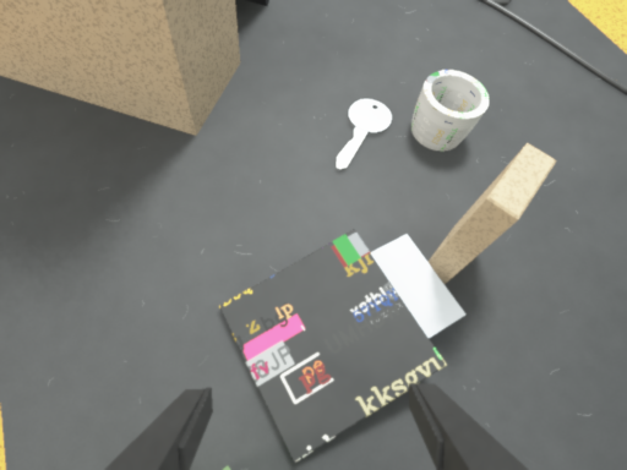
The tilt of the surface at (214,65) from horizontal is 90 deg.
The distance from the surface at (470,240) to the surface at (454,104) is 0.116 m.
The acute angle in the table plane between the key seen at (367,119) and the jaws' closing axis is 53 deg.
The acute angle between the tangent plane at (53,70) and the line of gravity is 0 deg.
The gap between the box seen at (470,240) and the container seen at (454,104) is 0.049 m.
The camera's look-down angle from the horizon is 62 deg.
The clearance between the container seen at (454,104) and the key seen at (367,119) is 0.013 m.
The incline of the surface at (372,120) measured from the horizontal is 0 deg.
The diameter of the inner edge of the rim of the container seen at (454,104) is 0.029 m.
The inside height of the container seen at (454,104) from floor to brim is 0.026 m.
